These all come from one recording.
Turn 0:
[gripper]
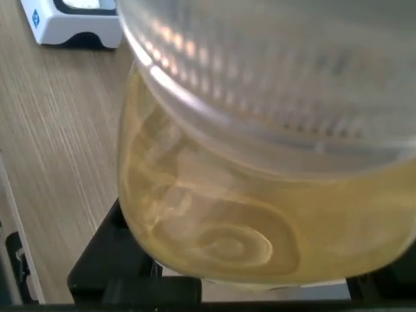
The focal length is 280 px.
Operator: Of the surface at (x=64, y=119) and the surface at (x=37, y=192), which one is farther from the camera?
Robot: The surface at (x=64, y=119) is further.
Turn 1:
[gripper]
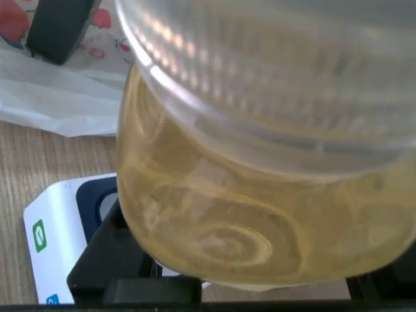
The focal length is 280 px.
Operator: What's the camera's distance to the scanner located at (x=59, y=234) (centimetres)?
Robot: It's roughly 16.2 cm from the lens.
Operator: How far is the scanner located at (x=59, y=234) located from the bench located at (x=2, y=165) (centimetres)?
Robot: Best guess: 8.4 cm.
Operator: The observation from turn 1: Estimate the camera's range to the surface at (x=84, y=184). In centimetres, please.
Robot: The camera is 17.5 cm from the surface at (x=84, y=184).
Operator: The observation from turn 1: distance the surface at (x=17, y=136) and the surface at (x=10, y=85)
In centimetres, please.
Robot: I get 4.8 cm.
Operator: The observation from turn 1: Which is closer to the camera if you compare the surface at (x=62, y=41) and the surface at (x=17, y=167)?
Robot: Going with the surface at (x=17, y=167).
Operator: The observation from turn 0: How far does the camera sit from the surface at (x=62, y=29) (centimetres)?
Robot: It's 35.8 cm away.
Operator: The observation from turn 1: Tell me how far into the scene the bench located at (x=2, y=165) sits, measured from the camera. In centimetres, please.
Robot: The depth is 20.4 cm.
